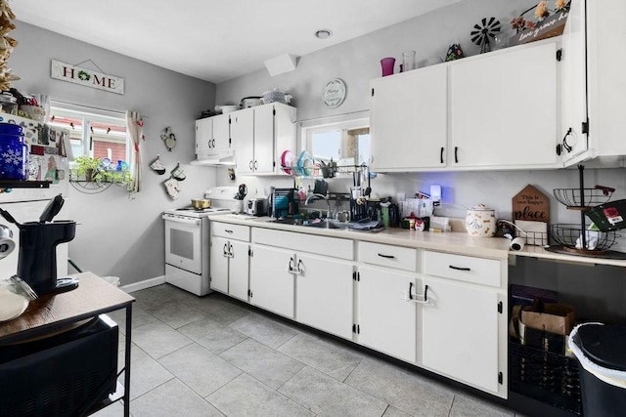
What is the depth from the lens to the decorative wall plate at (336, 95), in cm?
307.6
